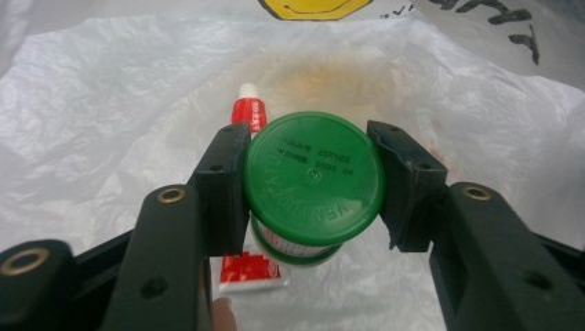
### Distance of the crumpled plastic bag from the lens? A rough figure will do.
19 centimeters

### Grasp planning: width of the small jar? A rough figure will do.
3 centimeters

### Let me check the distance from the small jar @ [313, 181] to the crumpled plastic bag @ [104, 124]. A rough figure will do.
17 centimeters

